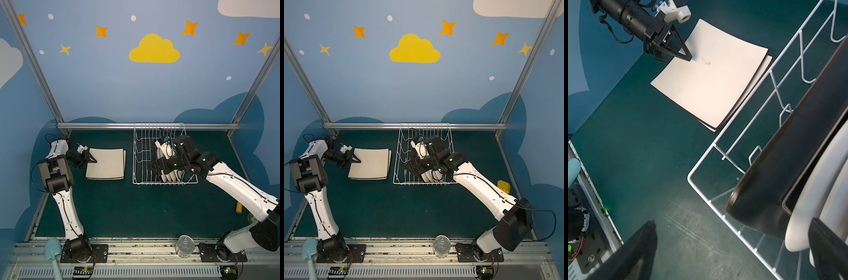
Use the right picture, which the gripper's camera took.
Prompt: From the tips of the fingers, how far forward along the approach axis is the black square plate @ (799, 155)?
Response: 2.0 inches more.

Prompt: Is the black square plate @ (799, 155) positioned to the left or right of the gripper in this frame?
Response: The answer is right.

